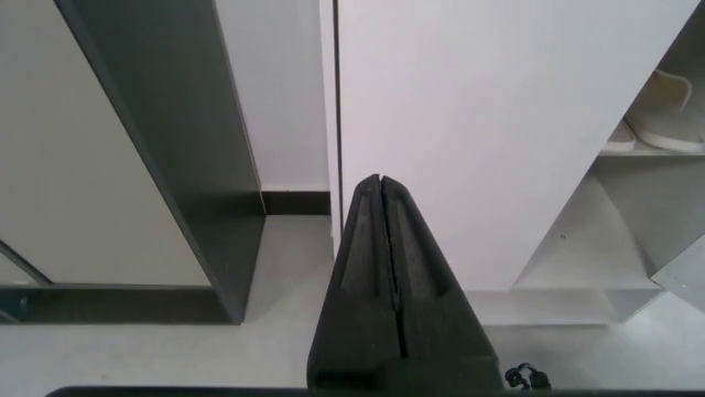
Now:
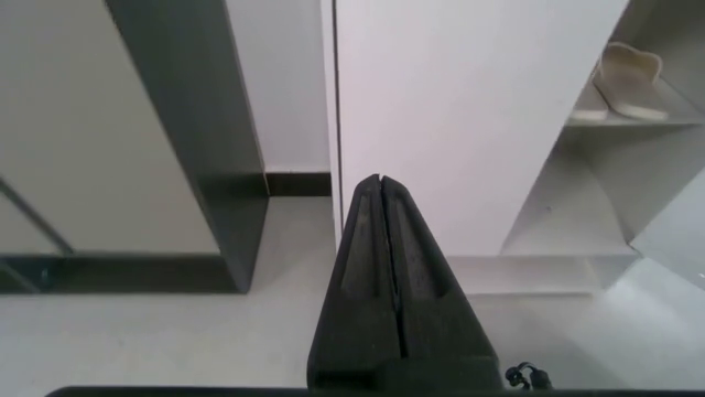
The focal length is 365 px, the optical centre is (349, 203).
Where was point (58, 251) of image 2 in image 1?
[36, 283]
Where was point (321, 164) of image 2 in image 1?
[320, 183]
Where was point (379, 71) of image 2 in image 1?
[389, 105]
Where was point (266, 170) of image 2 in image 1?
[262, 189]
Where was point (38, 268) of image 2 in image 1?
[15, 297]
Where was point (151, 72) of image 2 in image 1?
[130, 102]
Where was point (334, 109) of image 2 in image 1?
[336, 145]
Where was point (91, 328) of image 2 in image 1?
[73, 361]
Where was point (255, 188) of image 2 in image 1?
[250, 206]
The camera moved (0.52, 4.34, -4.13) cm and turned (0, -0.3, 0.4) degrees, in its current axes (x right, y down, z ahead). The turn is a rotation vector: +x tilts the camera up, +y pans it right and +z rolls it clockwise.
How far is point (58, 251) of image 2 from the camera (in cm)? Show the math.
In image 1: (36, 283)
Lens distortion: small
With the camera's turn undone = (36, 283) rotated by (0, 0.3, -0.4) degrees = (40, 285)
Parallax in y = 285 - 251 = 34 px
Pixels from centre = 285 - 203 = 82 px
Depth = (focal length * move down - pixels from centre * move ahead) / parallax = (365 * 4.34 - 82 * (-4.13)) / 34 = (1584.1 - (-338.66)) / 34 = 1922.76 / 34 = 56.6 cm
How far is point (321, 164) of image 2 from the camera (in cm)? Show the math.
In image 1: (320, 183)
Lens distortion: small
With the camera's turn undone = (320, 183) rotated by (0, 0.3, -0.4) degrees = (322, 183)
Parallax in y = 183 - 164 = 19 px
Pixels from centre = 183 - 203 = -20 px
Depth = (focal length * move down - pixels from centre * move ahead) / parallax = (365 * 4.34 - (-20) * (-4.13)) / 19 = (1584.1 - 82.6) / 19 = 1501.5 / 19 = 79.0 cm
